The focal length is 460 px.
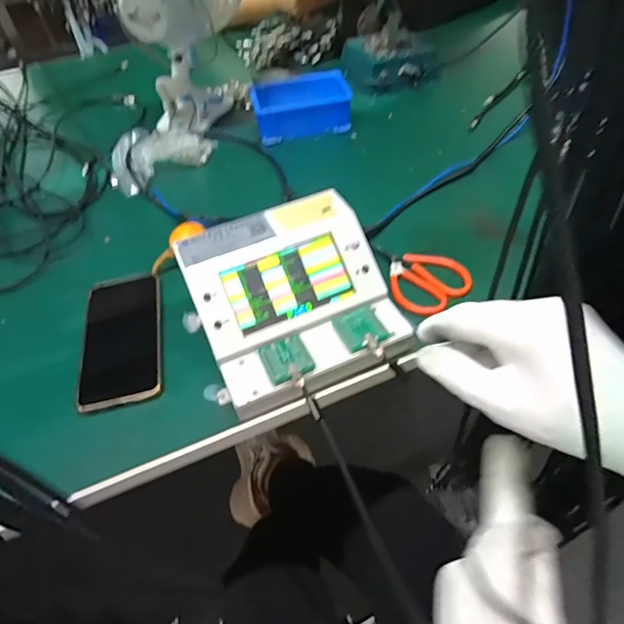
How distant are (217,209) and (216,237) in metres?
0.304

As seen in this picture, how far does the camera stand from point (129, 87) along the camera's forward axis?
0.858 m

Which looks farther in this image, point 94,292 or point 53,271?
point 53,271

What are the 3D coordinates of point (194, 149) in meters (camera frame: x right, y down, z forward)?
(-0.170, -0.234, 0.661)

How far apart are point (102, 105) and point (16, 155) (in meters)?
0.192

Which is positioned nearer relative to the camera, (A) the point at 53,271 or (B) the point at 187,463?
(B) the point at 187,463

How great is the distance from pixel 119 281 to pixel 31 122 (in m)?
0.476

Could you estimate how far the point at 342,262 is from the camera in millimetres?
432

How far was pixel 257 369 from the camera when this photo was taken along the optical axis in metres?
0.393

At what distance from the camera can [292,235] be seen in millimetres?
427

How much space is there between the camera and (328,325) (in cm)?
41.8

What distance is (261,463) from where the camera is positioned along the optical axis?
0.947 metres

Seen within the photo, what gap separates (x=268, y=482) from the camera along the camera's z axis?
912 mm

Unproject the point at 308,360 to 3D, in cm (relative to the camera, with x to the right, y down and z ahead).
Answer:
(-0.3, 4.1, 39.2)

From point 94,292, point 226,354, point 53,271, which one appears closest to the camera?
point 226,354

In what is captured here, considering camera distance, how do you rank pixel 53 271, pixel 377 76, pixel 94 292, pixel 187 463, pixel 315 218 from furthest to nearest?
pixel 377 76 → pixel 53 271 → pixel 94 292 → pixel 315 218 → pixel 187 463

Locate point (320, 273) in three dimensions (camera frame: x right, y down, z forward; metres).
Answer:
(0.008, -0.036, 0.428)

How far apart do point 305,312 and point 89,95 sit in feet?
2.309

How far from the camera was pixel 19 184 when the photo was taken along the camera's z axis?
2.149 feet

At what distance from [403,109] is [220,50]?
1.355ft

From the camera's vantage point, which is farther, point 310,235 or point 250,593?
point 250,593

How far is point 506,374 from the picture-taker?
0.265m

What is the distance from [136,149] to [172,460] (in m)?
0.493
